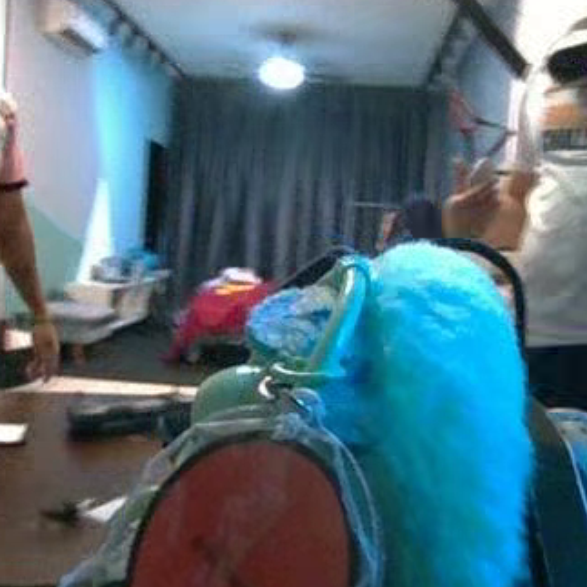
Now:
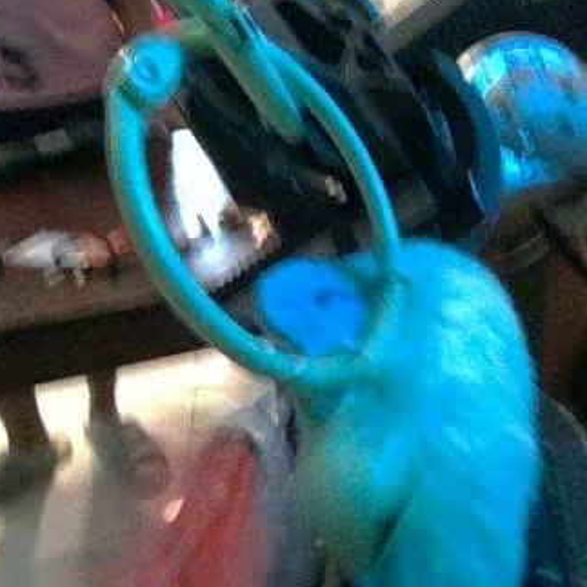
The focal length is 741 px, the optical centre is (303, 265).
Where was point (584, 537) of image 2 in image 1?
on the gripper
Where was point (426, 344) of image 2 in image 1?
moved
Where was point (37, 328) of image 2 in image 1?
out of view
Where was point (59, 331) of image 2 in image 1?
out of view
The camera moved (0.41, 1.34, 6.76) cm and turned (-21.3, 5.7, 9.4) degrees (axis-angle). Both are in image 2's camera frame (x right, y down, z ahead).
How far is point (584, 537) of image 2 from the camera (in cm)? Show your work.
Same point in image 1: it moves with the camera, so can't triangulate
Depth ≈ 6.8 cm
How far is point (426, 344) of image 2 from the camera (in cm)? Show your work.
Same point in image 1: it moved, so can't triangulate
Depth ≈ 7.6 cm
